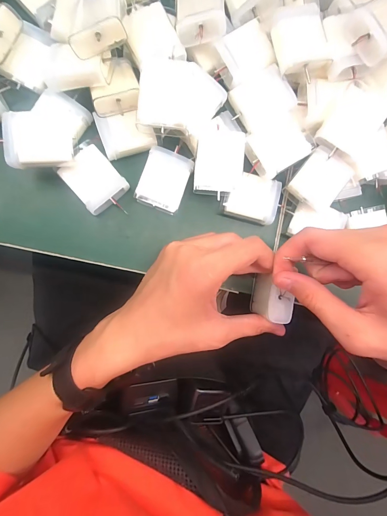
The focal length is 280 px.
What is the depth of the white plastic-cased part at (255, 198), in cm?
26.6
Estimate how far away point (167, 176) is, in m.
0.245
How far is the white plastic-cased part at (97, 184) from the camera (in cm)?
24.9
